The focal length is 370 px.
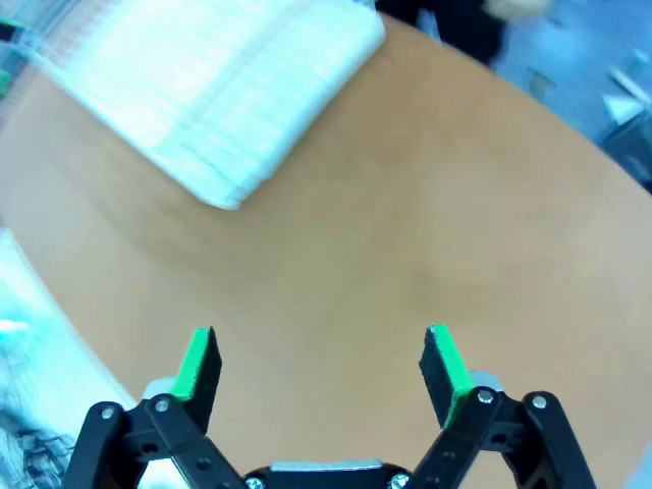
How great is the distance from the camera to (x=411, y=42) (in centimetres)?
41.2

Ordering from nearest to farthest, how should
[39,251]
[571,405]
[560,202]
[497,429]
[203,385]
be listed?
[497,429]
[203,385]
[571,405]
[560,202]
[39,251]

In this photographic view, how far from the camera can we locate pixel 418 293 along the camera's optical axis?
36.4 centimetres

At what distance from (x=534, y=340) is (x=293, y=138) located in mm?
344

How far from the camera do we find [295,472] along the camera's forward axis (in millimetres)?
74

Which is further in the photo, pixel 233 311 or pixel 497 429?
pixel 233 311

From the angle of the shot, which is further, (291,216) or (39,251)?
(39,251)

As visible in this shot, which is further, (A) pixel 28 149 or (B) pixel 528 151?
(A) pixel 28 149

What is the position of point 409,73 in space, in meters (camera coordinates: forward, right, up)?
(0.405, 0.100, 0.216)

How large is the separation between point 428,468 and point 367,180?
343mm

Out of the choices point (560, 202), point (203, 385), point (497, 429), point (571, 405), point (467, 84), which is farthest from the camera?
point (467, 84)

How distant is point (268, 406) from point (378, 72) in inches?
15.97

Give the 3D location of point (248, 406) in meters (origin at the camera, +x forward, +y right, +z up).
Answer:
(0.372, -0.086, -0.169)

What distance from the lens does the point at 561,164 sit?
1.189ft

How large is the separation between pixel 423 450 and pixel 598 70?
5.691 feet

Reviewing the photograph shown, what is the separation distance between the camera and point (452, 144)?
1.259 feet

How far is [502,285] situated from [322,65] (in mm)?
322

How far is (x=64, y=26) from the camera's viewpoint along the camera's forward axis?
0.505 meters

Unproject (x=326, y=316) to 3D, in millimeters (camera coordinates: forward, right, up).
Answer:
(375, 0, -66)

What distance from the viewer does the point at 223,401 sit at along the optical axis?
37.7 centimetres

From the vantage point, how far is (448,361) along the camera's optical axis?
4.60 inches

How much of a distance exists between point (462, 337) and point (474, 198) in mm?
147

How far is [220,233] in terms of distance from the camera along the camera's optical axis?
0.406 m
